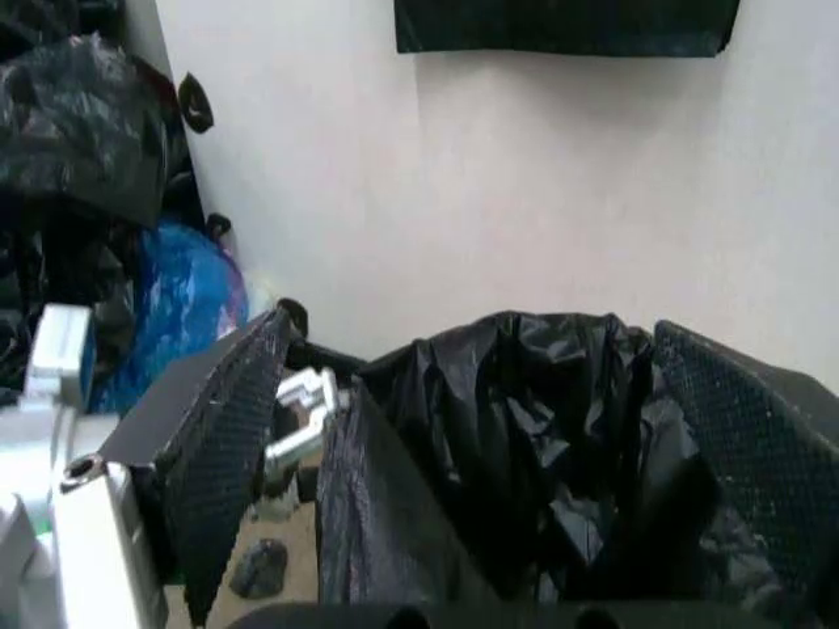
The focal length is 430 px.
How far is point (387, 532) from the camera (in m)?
0.189
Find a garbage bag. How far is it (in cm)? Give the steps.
Position in the image: (572, 26)
Edges: (396, 28), (732, 28)
Apparent span = 732 - 396 = 336 px
Actual span ~ 29.7 cm
Distance = focal length * actual span / apparent span = 430 * 29.7 / 336 = 38.0 cm
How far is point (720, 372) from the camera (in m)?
0.091
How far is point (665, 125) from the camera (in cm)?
40.0
